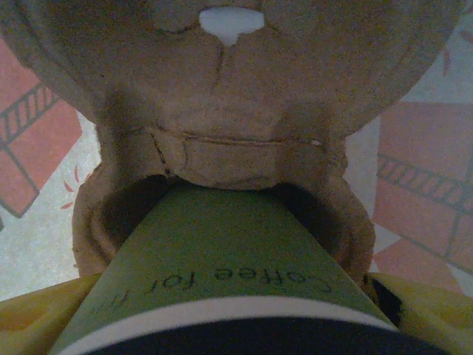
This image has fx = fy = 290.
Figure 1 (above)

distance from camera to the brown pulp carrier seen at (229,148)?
about 8.7 cm
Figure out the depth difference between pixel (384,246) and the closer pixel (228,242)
about 8.3 cm
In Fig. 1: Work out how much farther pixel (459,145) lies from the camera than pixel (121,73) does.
about 3.8 cm
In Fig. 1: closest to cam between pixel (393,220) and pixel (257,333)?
pixel (257,333)
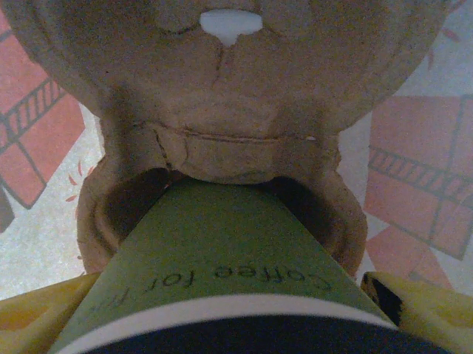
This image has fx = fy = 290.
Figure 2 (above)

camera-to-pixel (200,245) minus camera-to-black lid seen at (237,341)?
about 2.2 cm
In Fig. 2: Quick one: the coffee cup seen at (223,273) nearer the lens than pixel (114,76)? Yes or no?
yes
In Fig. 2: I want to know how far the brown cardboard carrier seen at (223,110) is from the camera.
about 8.9 cm
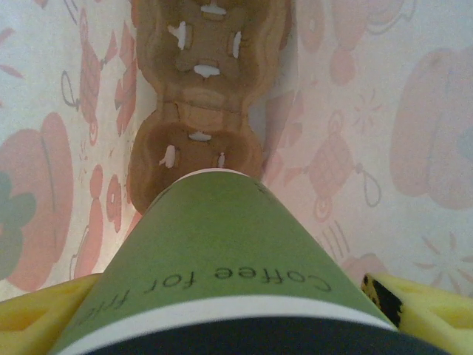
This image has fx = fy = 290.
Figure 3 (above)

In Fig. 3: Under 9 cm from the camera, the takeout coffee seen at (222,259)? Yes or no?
yes
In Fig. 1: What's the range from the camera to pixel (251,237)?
about 6.8 cm
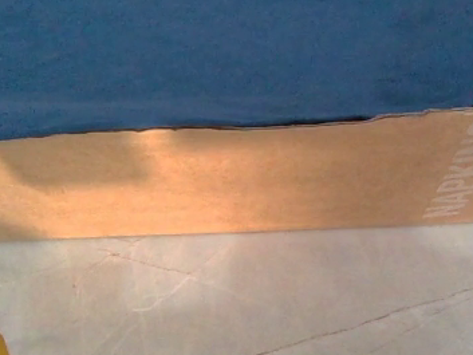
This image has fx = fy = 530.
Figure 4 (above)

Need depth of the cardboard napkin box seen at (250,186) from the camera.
about 14.2 cm
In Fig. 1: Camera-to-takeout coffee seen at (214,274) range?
about 5.5 cm
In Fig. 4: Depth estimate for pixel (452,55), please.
about 14.6 cm
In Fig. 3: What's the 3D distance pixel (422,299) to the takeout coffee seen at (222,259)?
about 5.2 cm
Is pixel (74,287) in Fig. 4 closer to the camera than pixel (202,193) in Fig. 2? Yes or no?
no
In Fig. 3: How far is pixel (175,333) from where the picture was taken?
about 4.3 cm
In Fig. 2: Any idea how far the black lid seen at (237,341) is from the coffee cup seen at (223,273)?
about 1.4 cm
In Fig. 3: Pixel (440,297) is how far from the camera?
about 7.2 cm
